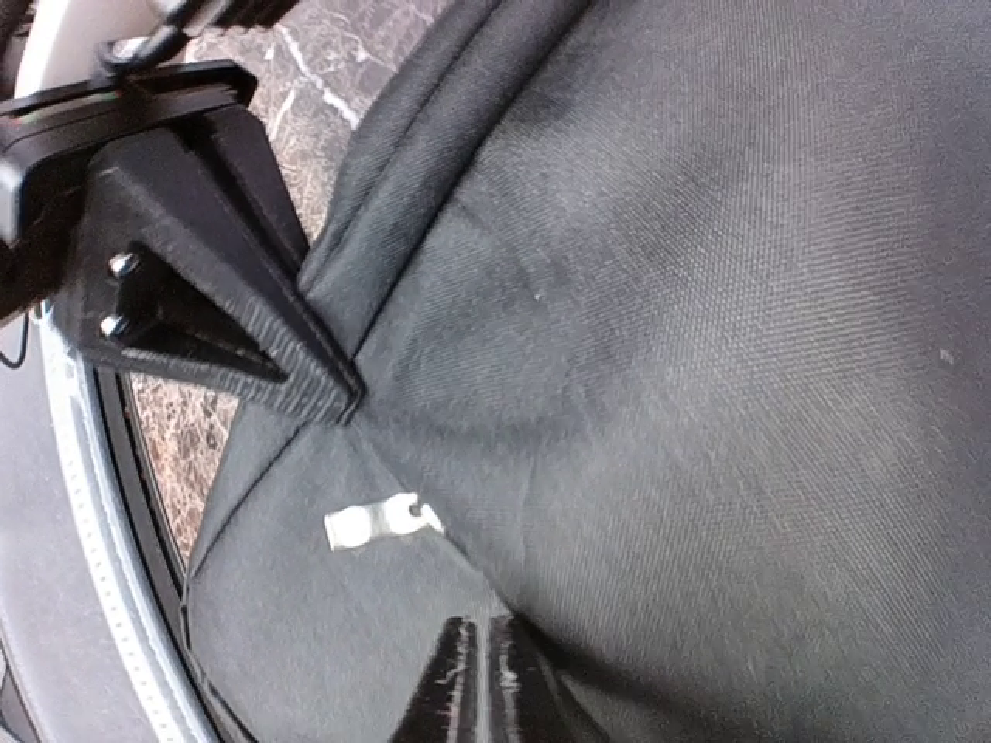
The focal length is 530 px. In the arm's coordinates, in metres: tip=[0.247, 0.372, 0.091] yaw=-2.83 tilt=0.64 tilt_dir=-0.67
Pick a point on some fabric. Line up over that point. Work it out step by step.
Fabric: pixel (648, 277)
Going straight down, the gripper lands at: (508, 616)
Offset right in the image ≈ 0.030 m
Offset up in the image ≈ 0.069 m
Image right, in the arm's axes = (cos(yaw), sin(yaw)) = (cos(-2.83), sin(-2.83)) = (-0.952, -0.307)
Image up, in the arm's axes = (-sin(yaw), cos(yaw)) = (0.307, -0.952)
Move = offset right * image right + offset up * image up = 0.030 * (-0.952, -0.307) + 0.069 * (0.307, -0.952) = (-0.007, -0.075) m
Goal = tip + move = (0.247, 0.372) + (-0.007, -0.075) = (0.240, 0.297) m
Length of the move = sqrt((-0.007)^2 + (-0.075)^2) = 0.075 m
Already lined up (within 0.02 m)? 0.075 >= 0.02, so no
